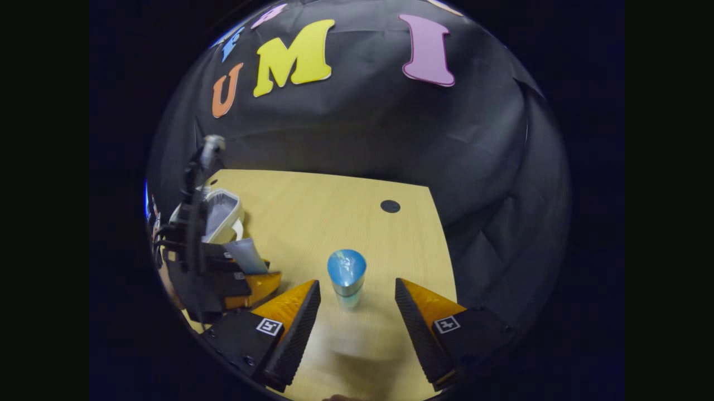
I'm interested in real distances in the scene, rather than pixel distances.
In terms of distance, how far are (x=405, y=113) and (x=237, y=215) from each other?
1.911ft

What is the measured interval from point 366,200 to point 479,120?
1.661 feet

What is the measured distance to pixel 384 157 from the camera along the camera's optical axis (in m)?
0.609

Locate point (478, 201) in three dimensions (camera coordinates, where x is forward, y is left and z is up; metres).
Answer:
(0.668, -0.536, 0.079)

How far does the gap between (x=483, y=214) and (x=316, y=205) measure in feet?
2.443

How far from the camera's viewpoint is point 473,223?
2.506 ft

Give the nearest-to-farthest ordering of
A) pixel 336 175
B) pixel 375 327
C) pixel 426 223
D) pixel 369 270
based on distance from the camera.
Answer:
pixel 375 327, pixel 369 270, pixel 426 223, pixel 336 175

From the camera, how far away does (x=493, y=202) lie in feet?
2.150

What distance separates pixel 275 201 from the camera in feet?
1.689

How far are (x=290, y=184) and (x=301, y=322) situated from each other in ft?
1.888

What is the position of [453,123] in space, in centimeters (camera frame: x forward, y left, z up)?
(46.8, -32.2, 34.8)

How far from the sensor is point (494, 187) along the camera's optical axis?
0.603m

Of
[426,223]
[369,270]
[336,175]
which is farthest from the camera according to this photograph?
[336,175]

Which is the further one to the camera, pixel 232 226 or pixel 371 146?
pixel 371 146

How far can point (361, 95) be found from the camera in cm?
45.6

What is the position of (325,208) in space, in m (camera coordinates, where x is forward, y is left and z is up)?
(0.493, 0.082, 0.027)

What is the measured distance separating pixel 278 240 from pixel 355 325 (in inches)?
10.73

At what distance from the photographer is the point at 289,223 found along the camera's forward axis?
0.447m

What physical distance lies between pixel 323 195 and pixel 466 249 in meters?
0.861

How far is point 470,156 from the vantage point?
535 millimetres

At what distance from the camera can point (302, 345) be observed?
82 mm

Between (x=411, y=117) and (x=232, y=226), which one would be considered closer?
(x=232, y=226)
